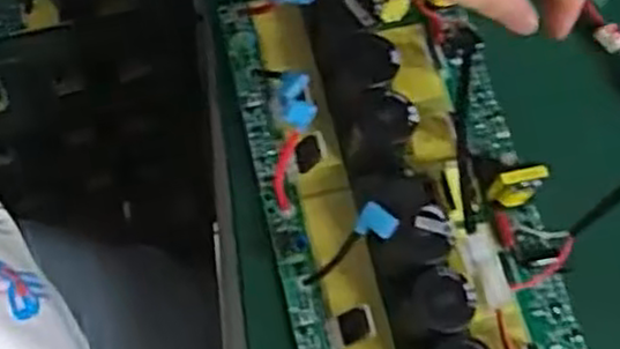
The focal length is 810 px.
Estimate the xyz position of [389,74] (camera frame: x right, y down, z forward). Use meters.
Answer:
(0.038, -0.049, 0.399)

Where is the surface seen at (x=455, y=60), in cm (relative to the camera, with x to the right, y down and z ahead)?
(8.0, -6.3, 45.6)

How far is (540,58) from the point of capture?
464 mm

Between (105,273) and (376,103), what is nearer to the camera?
(376,103)

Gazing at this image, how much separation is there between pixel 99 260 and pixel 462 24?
12.69 inches

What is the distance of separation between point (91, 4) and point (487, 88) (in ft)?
1.232

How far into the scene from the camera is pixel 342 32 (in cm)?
40.9

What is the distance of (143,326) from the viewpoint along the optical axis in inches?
23.89

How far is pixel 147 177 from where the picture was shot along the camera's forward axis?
97.5 cm

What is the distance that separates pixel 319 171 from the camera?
1.417 ft

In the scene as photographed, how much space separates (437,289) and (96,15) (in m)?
0.443

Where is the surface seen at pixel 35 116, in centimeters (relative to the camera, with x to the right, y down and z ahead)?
(-27.6, -5.9, 79.8)

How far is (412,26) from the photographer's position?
1.524 ft

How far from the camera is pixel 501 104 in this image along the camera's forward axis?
45.3 cm

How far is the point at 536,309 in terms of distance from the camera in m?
0.415

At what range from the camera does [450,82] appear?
455 mm

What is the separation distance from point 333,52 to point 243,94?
63mm

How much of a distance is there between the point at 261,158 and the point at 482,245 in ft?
0.402
